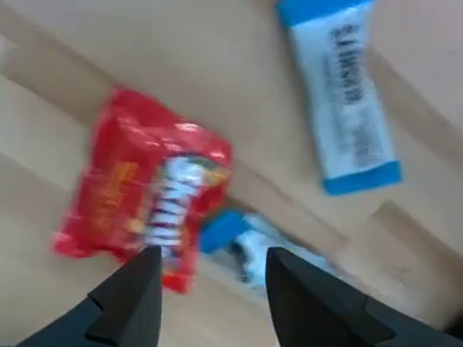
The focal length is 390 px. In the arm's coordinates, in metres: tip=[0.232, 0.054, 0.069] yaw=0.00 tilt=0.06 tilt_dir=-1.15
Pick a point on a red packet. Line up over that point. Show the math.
Red packet: pixel (159, 171)
Spot straight below the gripper: (209, 186)
Gap right in the image ≈ -0.021 m
Gap up in the image ≈ 0.007 m
Image right, in the arm's axes = (cos(yaw), sin(yaw)) = (cos(0.00), sin(0.00)) = (1.000, 0.000)
Image up, in the arm's axes = (-sin(yaw), cos(yaw)) = (0.000, 1.000)
Move = gap right * image right + gap up * image up = -0.021 * (1.000, 0.000) + 0.007 * (0.000, 1.000) = (-0.021, 0.007) m
New position = tip + move = (0.232, 0.054) + (-0.021, 0.007) = (0.211, 0.061) m
Length of the move = sqrt((-0.021)^2 + 0.007^2) = 0.022 m
Lined up to begin with (within 0.02 m)? 0.022 >= 0.02, so no
